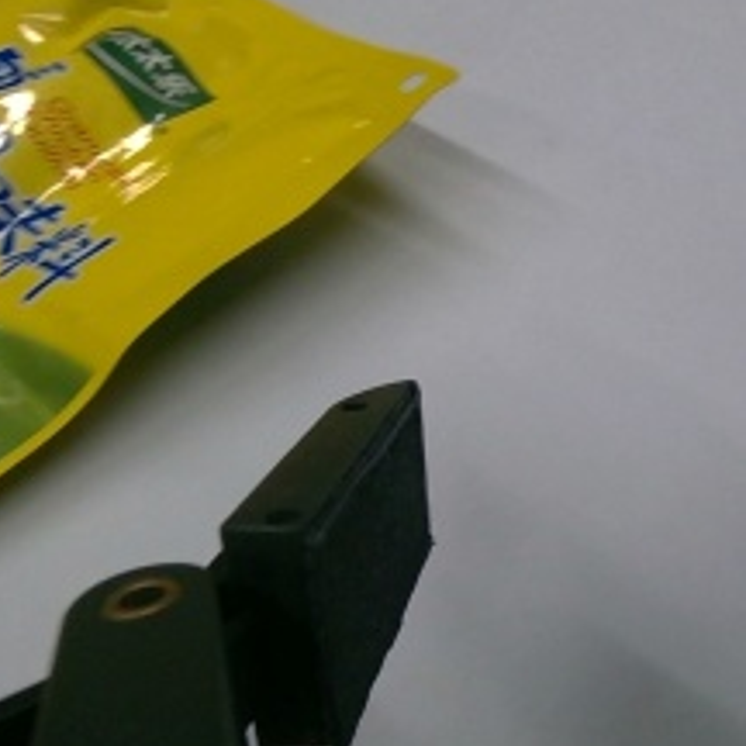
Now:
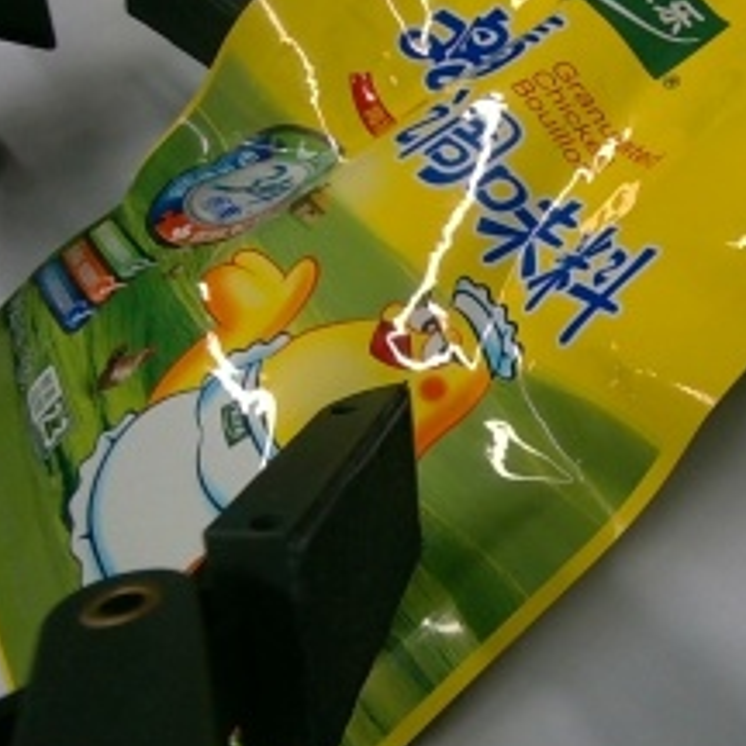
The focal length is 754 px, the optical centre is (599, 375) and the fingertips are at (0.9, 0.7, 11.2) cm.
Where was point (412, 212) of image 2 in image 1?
out of view
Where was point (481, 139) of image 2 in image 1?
out of view
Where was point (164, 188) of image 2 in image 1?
out of view
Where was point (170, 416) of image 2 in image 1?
out of view
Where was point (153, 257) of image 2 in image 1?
out of view
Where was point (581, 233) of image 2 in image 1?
[60, 226]
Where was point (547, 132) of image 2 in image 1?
[38, 149]
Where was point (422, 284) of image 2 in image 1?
out of view
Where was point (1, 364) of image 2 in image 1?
out of view
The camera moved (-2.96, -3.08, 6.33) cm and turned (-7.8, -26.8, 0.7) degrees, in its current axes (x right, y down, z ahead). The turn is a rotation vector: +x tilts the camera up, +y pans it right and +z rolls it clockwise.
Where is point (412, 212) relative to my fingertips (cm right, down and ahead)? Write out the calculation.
Same point in image 1: out of view, so can't triangulate
Estimated depth ≈ 12.4 cm
Right of the camera = (x - centre x) × depth / focal length = (412 - 599) × 12.4 / 754 = -3.1 cm
Down from the camera = (y - centre y) × depth / focal length = (212 - 375) × 12.4 / 754 = -2.7 cm
Offset = (right, down, depth) - fingertips = (-3.1, -2.7, 12.4) - (0.9, 0.7, 11.2) = (-4.0, -3.4, 1.2) cm
Would the fingertips close on that exact spot? no
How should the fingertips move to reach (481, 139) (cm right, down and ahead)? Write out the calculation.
Same point in image 1: out of view, so can't triangulate
Estimated depth ≈ 12.6 cm
Right of the camera = (x - centre x) × depth / focal length = (481 - 599) × 12.6 / 754 = -2.0 cm
Down from the camera = (y - centre y) × depth / focal length = (139 - 375) × 12.6 / 754 = -3.9 cm
Offset = (right, down, depth) - fingertips = (-2.0, -3.9, 12.6) - (0.9, 0.7, 11.2) = (-2.9, -4.6, 1.4) cm
Would the fingertips close on that exact spot? no
